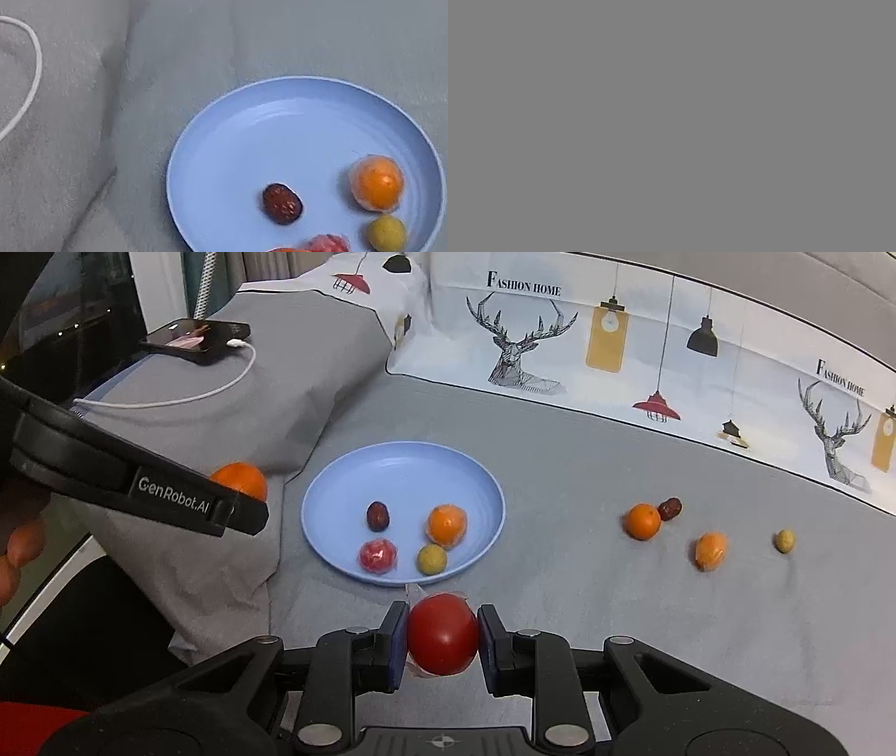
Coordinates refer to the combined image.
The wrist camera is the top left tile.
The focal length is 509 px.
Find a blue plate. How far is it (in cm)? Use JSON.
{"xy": [237, 122], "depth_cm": 39.6}
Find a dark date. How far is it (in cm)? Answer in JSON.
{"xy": [281, 202], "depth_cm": 34.4}
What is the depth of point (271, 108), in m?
0.406
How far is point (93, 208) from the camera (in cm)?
33.2
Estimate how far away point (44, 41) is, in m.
0.292
